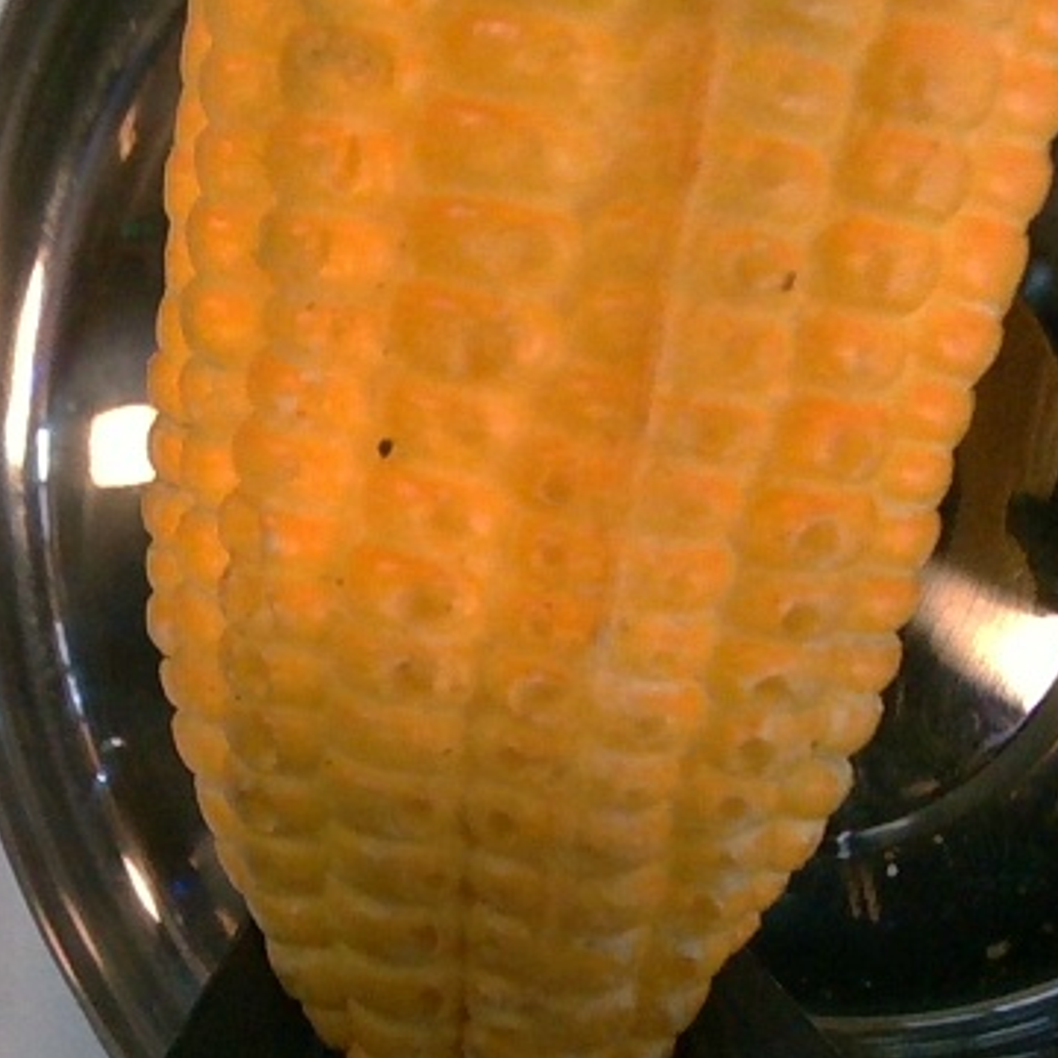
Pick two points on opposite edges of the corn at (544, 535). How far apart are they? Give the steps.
Physical size ≈ 4.5 cm
Endpoints: (144, 504), (926, 565)
Size in pixels = sqrt((926 - 144)^2 + (565 - 504)^2) = 784 px
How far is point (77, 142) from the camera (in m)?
0.179
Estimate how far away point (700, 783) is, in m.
0.064
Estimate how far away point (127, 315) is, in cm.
19.1
